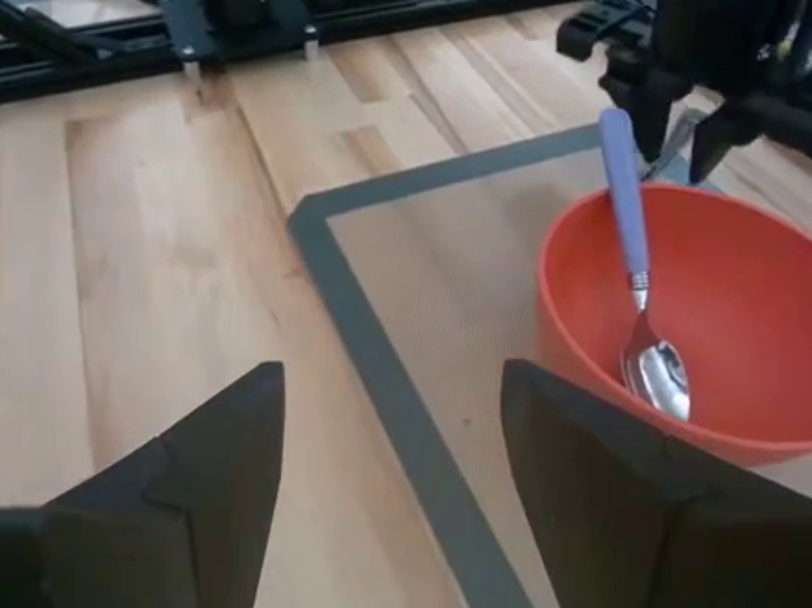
How much does the wrist need to advance for the fingertips to be even with the spoon at (637, 278) (cm)? Digits only. 18.4
What lateral offset do the fingertips have to make up to be aligned with the spoon at (637, 278) (cm)? Digits only. Count right as positive. 13.5
